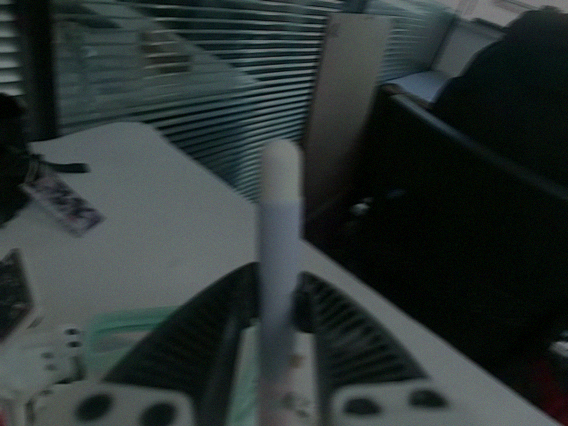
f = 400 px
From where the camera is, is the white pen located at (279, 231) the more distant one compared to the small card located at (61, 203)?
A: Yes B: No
B
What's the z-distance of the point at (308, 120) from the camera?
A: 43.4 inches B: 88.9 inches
A
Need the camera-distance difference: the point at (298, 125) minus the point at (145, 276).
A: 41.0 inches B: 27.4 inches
B
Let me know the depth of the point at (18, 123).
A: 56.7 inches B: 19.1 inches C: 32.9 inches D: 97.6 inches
B
